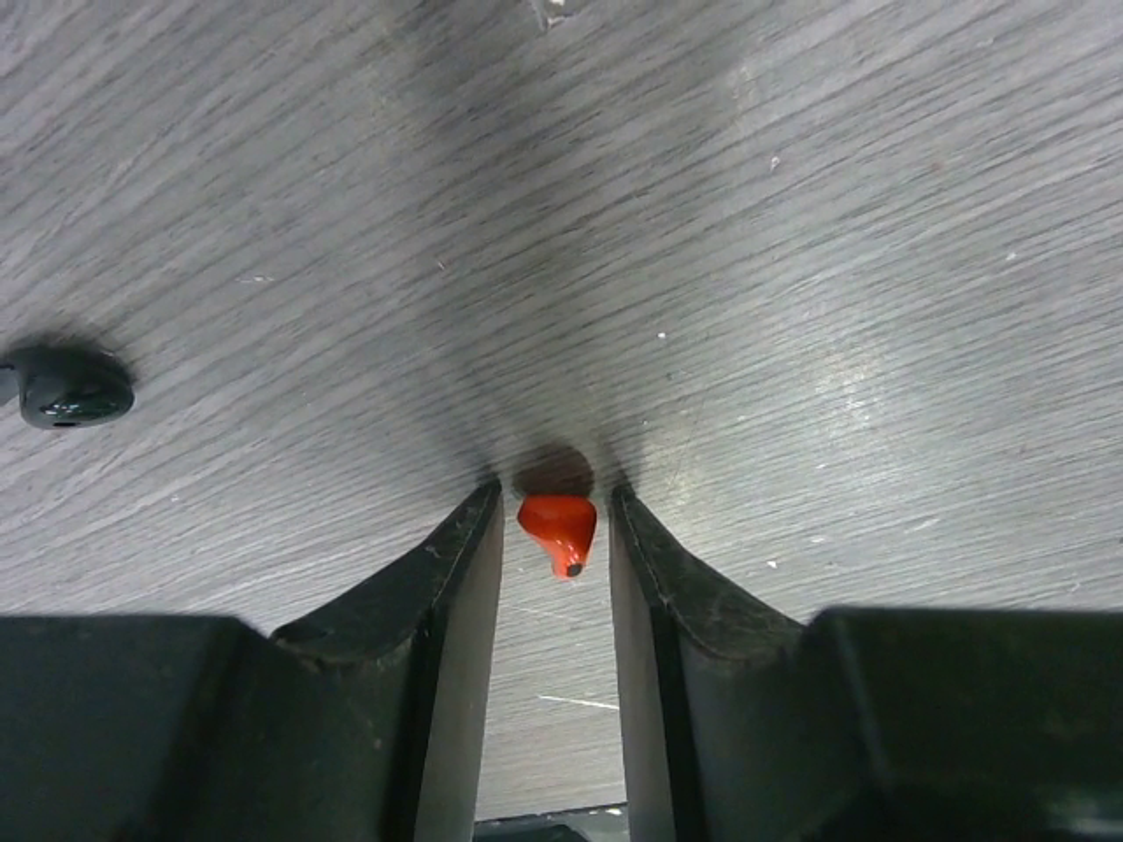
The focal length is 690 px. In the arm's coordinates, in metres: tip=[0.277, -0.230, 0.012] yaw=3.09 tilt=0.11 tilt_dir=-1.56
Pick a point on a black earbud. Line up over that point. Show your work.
Black earbud: at (67, 386)
Spot straight below the gripper: (551, 502)
Offset right in the picture: about -0.082 m
Offset up in the picture: about 0.040 m
Picture right, in the arm's axes = (cos(yaw), sin(yaw)) = (cos(3.09), sin(3.09)) = (-0.999, 0.052)
Picture up, in the arm's axes = (-sin(yaw), cos(yaw)) = (-0.052, -0.999)
Move = offset right * picture right + offset up * picture up = -0.082 * (-0.999, 0.052) + 0.040 * (-0.052, -0.999) = (0.080, -0.044) m
Goal = tip + move = (0.277, -0.230) + (0.080, -0.044) = (0.357, -0.274) m
Distance to move = sqrt(0.080^2 + (-0.044)^2) = 0.091 m
Lined up before moving (within 0.02 m)? 0.091 >= 0.02, so no
